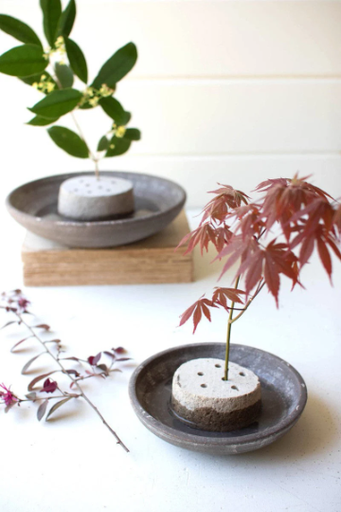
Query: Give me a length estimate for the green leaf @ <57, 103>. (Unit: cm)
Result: 5.6
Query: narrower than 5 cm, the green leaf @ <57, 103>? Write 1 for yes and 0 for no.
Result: 1
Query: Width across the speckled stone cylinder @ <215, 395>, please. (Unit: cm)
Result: 7.6
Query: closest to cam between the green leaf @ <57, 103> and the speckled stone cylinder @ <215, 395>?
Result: speckled stone cylinder
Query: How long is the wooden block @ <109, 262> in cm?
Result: 19.3
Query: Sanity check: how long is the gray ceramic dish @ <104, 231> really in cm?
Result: 19.8
